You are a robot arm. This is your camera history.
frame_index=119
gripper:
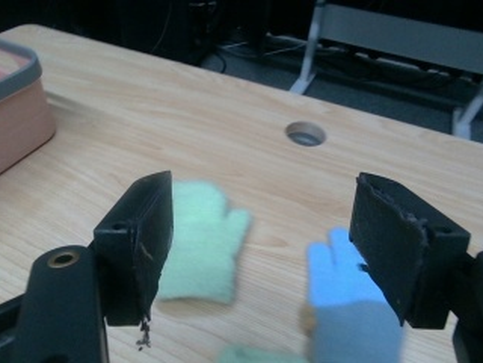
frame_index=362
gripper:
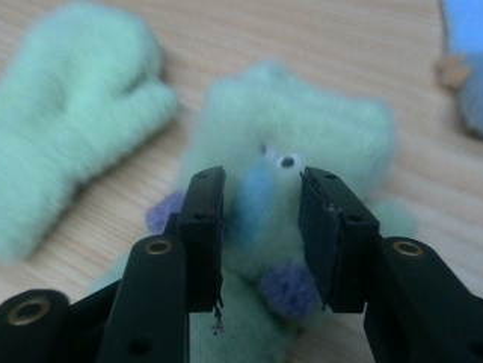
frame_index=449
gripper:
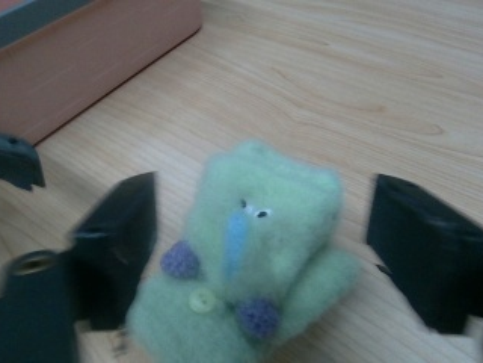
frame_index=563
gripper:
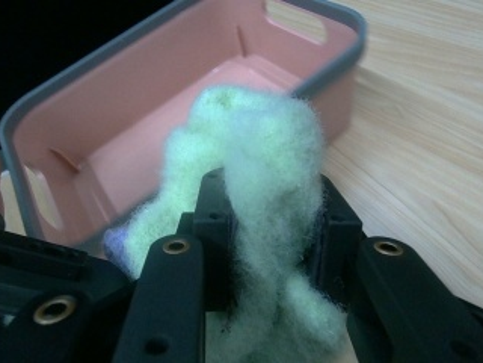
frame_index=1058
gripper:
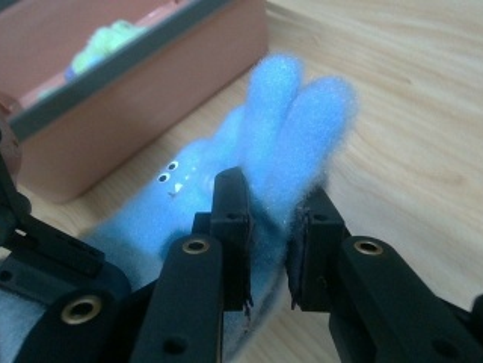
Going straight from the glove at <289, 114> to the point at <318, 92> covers 10 millimetres.
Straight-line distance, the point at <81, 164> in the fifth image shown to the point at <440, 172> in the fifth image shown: 250 millimetres.
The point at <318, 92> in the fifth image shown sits 89 millimetres from the camera.
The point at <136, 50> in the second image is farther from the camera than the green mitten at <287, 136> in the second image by 37 millimetres.
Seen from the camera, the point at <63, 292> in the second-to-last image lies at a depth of 57 millimetres.
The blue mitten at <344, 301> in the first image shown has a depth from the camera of 245 millimetres.
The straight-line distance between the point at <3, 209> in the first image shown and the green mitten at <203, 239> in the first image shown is 191 millimetres.
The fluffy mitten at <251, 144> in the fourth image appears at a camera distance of 80 millimetres.
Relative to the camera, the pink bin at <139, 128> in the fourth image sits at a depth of 361 millimetres.
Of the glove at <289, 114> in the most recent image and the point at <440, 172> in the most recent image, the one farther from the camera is the point at <440, 172> in the most recent image.
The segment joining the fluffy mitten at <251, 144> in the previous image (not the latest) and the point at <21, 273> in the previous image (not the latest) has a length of 61 millimetres.
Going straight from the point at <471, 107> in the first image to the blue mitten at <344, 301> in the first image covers 1551 millimetres.
